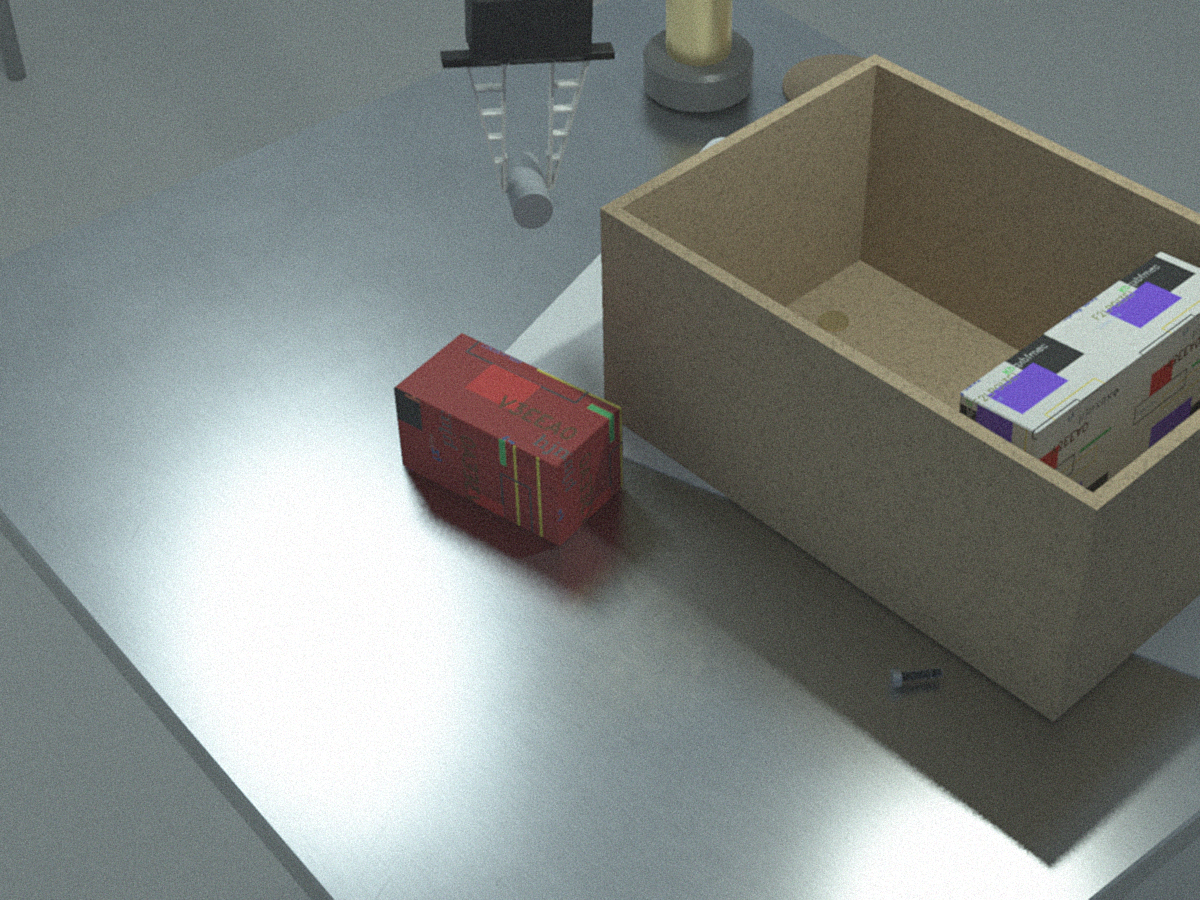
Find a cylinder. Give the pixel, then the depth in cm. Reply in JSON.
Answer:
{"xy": [528, 190], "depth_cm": 134.5}

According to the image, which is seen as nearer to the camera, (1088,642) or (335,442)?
(1088,642)

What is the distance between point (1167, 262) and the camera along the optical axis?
4.033 feet

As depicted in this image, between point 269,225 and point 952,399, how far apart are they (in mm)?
542

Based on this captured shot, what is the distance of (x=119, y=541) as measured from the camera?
4.234 ft

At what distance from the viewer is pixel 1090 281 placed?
1.326 metres

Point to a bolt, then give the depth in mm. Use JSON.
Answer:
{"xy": [913, 675], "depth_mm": 1184}

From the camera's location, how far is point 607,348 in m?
1.331

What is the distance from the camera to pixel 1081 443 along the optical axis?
3.782 feet

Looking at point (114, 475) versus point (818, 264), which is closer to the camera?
point (114, 475)

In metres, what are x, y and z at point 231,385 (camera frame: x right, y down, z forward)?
(-0.257, -0.045, 1.404)

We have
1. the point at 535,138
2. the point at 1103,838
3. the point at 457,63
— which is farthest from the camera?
the point at 535,138

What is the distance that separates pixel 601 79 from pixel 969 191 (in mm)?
429

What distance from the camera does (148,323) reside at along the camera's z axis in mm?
1457

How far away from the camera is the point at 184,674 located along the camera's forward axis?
47.45 inches

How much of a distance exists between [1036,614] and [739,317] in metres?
0.248

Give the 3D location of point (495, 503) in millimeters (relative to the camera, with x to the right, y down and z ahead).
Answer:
(-67, 34, 1296)

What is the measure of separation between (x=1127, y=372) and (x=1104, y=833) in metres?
0.261

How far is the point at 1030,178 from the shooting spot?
1.321 metres
